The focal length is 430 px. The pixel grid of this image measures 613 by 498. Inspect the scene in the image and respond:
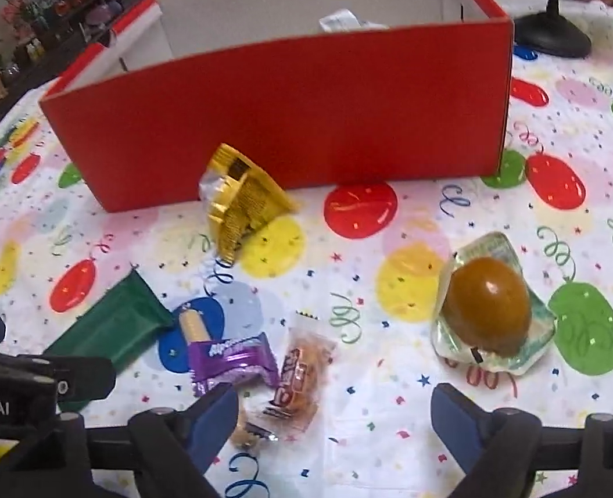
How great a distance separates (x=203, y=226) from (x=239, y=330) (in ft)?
0.28

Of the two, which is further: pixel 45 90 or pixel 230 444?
pixel 45 90

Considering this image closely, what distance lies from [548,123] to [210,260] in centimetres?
26.0

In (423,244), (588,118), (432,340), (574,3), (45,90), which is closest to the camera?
(432,340)

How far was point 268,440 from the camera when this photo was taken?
178 millimetres

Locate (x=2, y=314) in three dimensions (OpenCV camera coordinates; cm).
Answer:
(-23.2, 4.3, 26.8)

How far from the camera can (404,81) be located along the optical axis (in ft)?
0.67

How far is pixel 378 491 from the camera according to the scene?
0.506 ft

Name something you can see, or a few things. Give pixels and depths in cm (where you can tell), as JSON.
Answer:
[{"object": "purple-wrapped stick snack", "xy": [228, 362], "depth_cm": 19.1}, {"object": "clear crinkled plastic tray", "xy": [488, 310]}, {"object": "black stand", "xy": [552, 35], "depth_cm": 35.9}, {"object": "small clear-wrapped brown candy", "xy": [296, 379]}]

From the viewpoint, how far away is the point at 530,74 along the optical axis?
1.084 ft

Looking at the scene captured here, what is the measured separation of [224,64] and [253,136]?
50mm

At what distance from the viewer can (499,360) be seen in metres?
0.17

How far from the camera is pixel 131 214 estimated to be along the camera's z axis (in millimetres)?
299

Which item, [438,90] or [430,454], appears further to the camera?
[438,90]

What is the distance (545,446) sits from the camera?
0.07 metres

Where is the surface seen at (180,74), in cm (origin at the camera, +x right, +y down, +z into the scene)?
(-6.7, -9.3, 21.0)

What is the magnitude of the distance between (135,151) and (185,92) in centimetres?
6.1

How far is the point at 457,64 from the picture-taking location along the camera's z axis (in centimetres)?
19.4
